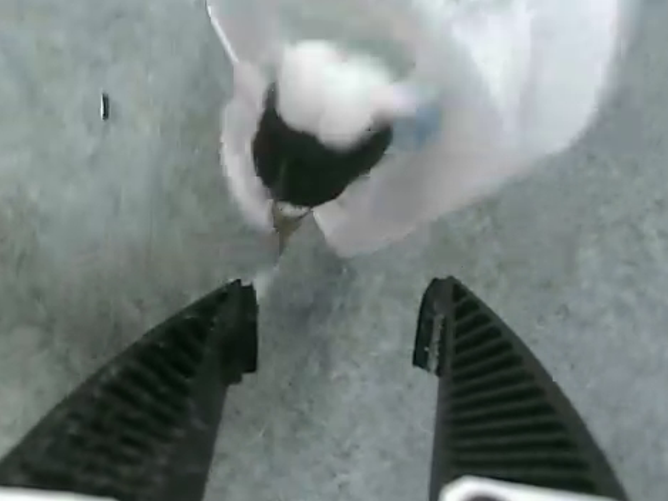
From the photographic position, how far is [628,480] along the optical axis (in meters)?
0.30

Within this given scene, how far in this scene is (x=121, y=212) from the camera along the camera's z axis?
0.849 ft

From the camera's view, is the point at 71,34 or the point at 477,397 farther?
the point at 71,34

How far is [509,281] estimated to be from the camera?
290 millimetres

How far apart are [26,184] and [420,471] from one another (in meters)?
0.20

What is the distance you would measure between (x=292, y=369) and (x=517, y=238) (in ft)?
0.38

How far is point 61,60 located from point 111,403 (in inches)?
7.99

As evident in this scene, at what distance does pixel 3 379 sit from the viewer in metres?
0.25

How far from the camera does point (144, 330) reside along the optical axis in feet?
0.85

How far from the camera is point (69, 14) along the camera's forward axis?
0.26m

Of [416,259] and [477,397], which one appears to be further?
[416,259]

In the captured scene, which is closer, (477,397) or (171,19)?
(477,397)

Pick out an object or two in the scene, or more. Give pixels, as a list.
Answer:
- pouch (487, 39)

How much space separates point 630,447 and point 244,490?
0.556 ft

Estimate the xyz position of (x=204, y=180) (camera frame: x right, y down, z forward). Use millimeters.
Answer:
(-54, -29, 266)

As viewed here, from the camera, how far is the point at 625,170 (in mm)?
306

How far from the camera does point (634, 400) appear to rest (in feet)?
0.98

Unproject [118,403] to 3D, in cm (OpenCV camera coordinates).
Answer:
(-3.3, 2.3, 9.9)
